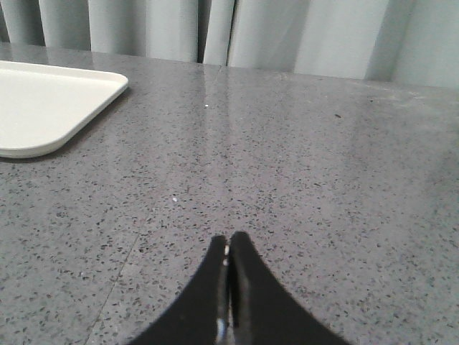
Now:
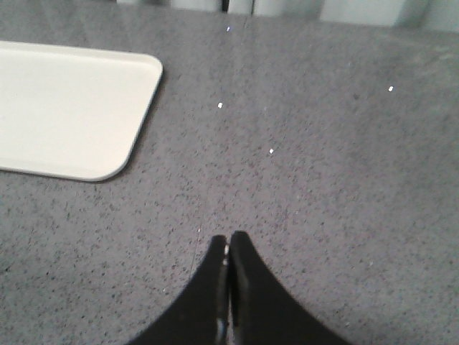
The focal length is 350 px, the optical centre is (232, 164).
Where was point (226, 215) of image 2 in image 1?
[190, 197]
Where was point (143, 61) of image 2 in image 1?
[108, 79]
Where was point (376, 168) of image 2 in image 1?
[374, 165]
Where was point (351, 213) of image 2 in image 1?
[353, 200]
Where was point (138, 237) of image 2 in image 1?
[58, 214]
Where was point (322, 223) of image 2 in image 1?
[318, 208]
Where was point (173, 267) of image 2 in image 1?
[102, 246]
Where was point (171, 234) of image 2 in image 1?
[107, 212]
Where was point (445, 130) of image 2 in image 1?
[440, 141]
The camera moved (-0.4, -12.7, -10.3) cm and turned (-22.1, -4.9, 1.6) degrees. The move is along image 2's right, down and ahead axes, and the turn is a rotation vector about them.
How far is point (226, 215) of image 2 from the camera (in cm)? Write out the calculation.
Match in image 1: (190, 197)
Lens distortion: small
Without the rotation = (190, 197) rotated by (22.1, 4.9, -1.6) degrees = (218, 60)
Disparity in y = 60 - 215 = -155 px
Pixels from centre = 60 - 164 = -104 px
Depth = (focal length * move down - pixels from centre * move ahead) / disparity = (350 * (-12.7) - (-104) * (-10.3)) / (-155) = (-4445 - 1071.2) / (-155) = -5516.2 / (-155) = 35.6 cm
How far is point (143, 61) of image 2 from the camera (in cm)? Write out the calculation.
Match in image 1: (108, 79)
Lens distortion: small
Without the rotation = (108, 79) rotated by (22.1, 4.9, -1.6) degrees = (116, -78)
Disparity in y = -78 - 61 = -139 px
Pixels from centre = -78 - 164 = -242 px
Depth = (focal length * move down - pixels from centre * move ahead) / disparity = (350 * (-12.7) - (-242) * (-10.3)) / (-139) = (-4445 - 2492.6) / (-139) = -6937.6 / (-139) = 49.9 cm
